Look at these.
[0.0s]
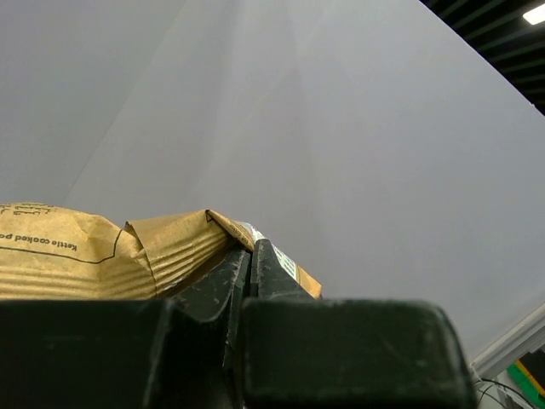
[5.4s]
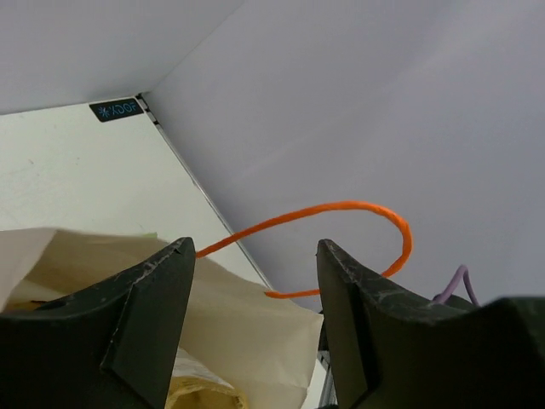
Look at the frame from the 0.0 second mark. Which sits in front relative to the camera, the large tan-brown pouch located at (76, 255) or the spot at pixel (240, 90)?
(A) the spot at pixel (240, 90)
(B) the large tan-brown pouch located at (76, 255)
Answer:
(B)
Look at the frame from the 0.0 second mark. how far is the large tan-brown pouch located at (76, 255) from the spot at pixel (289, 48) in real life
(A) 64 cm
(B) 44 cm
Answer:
(A)
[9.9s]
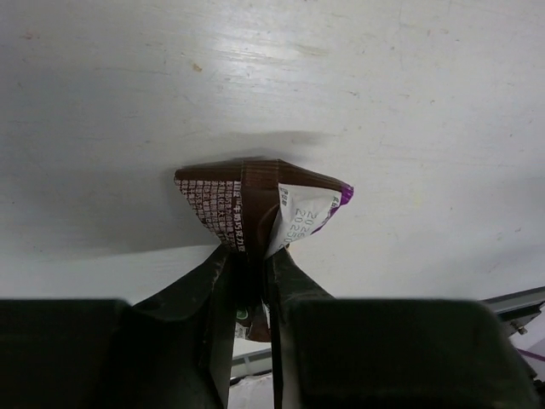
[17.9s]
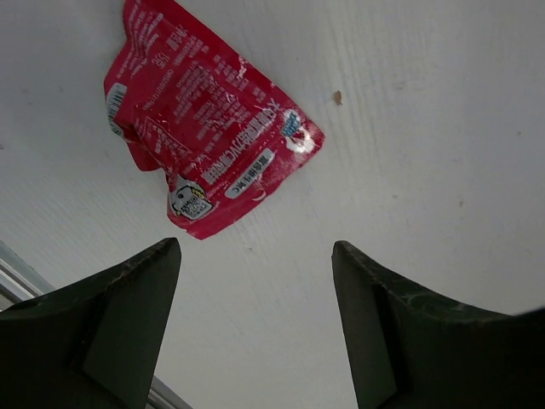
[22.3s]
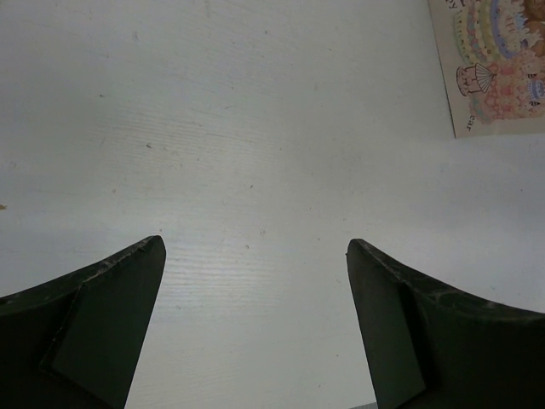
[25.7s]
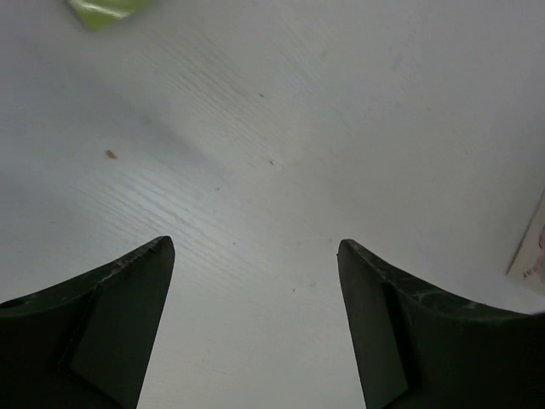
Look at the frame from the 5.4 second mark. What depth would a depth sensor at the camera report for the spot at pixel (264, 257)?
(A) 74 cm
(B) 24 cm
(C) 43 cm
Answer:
(A)
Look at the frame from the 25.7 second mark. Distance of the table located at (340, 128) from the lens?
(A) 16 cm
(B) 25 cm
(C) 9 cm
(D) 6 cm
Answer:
(B)
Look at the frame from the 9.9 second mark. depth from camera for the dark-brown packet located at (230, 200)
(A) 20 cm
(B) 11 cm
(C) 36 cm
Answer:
(B)
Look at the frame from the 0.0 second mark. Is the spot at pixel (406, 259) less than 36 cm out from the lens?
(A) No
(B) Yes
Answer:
(A)
